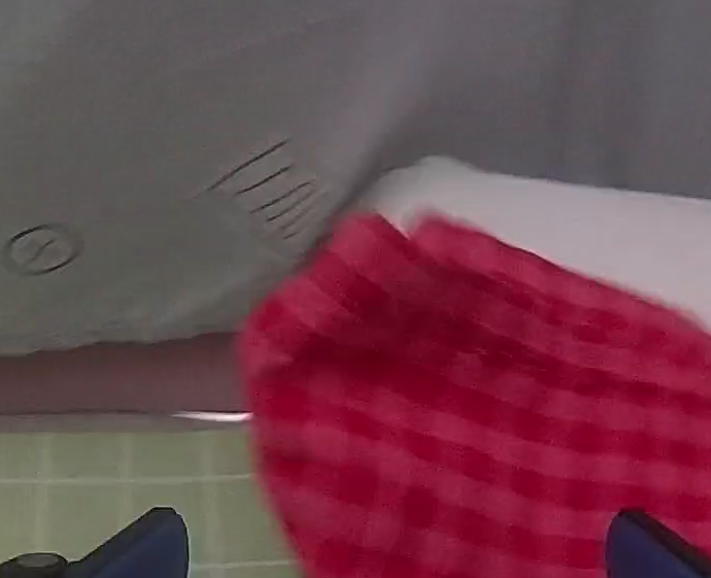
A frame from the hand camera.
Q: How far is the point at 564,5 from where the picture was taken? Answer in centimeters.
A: 26.0 centimeters
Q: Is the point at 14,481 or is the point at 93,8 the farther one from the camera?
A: the point at 14,481
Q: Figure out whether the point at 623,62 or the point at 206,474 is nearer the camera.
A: the point at 623,62
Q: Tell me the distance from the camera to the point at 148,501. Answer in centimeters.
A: 31.0 centimeters
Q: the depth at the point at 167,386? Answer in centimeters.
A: 32.1 centimeters
